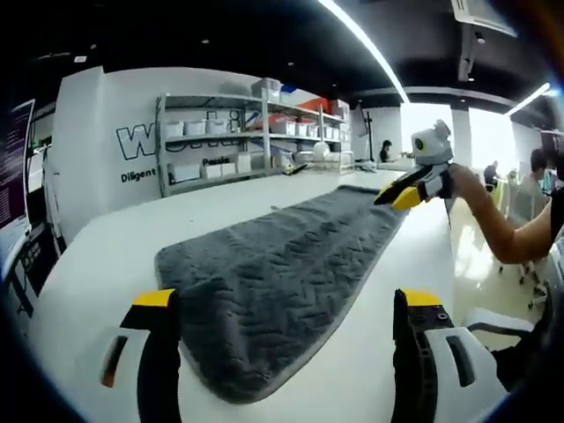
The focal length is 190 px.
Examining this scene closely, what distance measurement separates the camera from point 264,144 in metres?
2.62

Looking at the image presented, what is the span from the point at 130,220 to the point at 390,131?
22.475 ft

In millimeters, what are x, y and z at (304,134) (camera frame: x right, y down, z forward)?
(364, -1461, 3362)

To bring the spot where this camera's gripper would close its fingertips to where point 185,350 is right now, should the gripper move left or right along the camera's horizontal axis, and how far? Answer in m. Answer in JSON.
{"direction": "left", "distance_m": 0.088}

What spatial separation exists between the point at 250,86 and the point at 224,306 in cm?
350.7

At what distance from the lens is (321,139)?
3647 mm

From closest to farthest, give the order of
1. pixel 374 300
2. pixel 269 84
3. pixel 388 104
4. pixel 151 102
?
1. pixel 374 300
2. pixel 151 102
3. pixel 269 84
4. pixel 388 104

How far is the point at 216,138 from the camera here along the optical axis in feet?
8.73

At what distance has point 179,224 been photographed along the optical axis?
46.3 cm

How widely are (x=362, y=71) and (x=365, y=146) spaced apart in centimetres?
264.6

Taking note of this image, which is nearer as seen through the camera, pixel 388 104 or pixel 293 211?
pixel 293 211

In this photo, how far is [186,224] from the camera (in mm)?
458

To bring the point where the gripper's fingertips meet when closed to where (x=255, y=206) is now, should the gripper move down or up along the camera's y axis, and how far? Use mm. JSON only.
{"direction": "up", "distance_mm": 63}

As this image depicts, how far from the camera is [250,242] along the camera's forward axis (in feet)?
1.08

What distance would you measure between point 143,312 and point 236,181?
3.15 meters

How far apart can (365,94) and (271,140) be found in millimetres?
3620

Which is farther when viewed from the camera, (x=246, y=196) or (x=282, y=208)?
(x=246, y=196)

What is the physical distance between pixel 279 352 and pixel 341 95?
597.5 cm

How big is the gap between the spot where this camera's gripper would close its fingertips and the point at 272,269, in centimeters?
12.5

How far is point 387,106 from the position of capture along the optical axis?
5179 mm

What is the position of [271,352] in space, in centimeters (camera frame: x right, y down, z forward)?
(-1.1, 11.9, 12.2)

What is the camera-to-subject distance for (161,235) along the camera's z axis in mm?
387

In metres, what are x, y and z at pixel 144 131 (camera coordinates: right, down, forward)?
(-1.934, -1.079, 1.837)

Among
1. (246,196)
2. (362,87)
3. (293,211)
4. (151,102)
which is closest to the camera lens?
(293,211)

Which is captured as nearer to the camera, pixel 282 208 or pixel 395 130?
pixel 282 208

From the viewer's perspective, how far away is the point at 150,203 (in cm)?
81.2

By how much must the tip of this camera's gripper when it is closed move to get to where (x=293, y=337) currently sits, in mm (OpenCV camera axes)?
(9, 62, 15)
